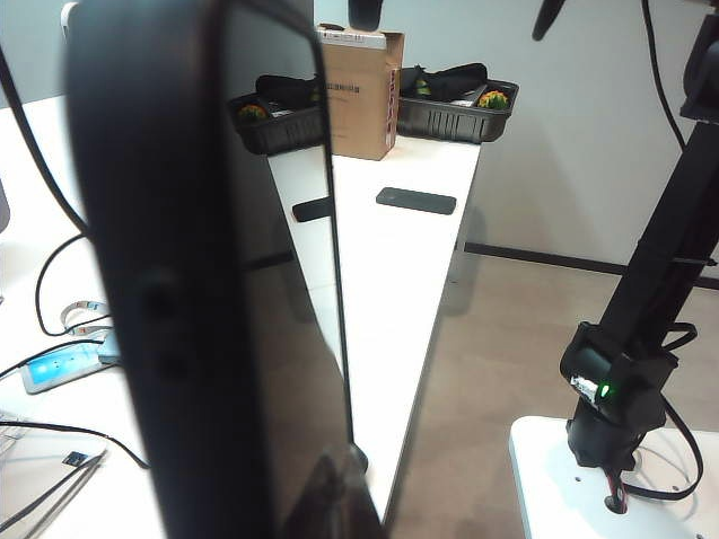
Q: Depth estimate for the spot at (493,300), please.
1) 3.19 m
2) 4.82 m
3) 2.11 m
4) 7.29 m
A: 3
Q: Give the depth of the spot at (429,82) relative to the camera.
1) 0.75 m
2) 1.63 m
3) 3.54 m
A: 2
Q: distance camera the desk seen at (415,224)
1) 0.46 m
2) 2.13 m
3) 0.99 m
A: 3
